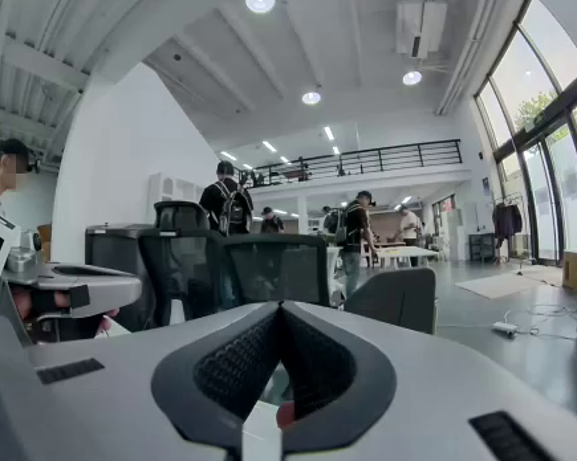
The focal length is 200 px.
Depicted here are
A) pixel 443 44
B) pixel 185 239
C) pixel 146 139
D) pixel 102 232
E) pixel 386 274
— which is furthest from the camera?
pixel 443 44

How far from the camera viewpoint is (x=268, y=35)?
3069 millimetres

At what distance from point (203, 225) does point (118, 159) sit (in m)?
1.989

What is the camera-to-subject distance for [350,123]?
5.028 metres

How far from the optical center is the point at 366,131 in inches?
194.43

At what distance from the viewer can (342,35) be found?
9.716 feet

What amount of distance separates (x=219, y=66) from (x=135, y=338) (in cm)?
569.0

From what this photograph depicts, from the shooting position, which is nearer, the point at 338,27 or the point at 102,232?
the point at 102,232

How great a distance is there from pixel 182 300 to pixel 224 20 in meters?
4.847

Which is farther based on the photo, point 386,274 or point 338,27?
point 338,27

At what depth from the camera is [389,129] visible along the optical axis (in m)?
4.714

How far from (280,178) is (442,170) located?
14.781 ft

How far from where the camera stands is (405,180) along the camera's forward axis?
4588mm

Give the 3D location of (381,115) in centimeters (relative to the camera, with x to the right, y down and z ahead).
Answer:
(260.2, -310.4, 468.1)

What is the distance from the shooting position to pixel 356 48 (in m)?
3.244

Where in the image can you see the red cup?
[285,415]

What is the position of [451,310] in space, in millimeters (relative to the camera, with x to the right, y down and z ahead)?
(1769, 935, 1817)

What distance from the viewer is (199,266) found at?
965mm
